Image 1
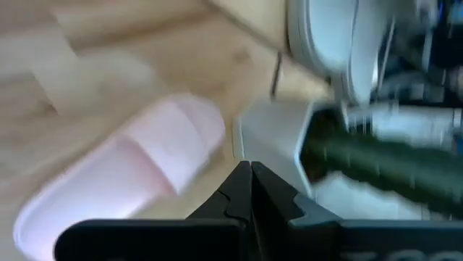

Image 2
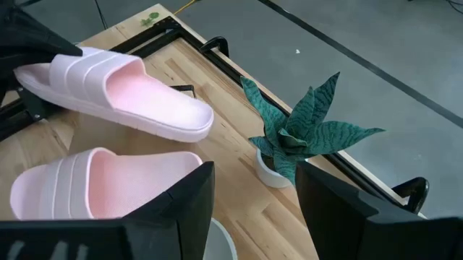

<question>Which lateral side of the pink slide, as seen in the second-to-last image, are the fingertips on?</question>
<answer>Right</answer>
